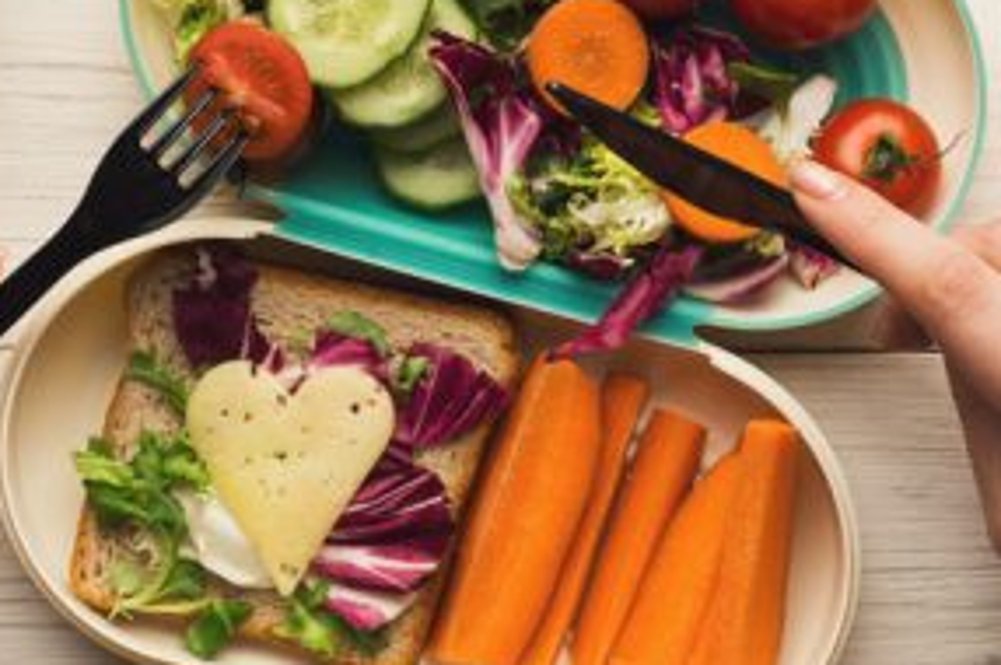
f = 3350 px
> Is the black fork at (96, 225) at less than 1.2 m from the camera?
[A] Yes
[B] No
[A]
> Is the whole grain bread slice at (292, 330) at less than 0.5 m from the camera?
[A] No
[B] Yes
[A]
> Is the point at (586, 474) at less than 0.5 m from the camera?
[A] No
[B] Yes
[A]
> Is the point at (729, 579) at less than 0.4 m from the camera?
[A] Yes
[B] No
[B]
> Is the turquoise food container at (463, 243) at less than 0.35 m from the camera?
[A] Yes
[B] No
[B]
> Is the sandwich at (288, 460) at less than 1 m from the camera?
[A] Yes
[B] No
[A]
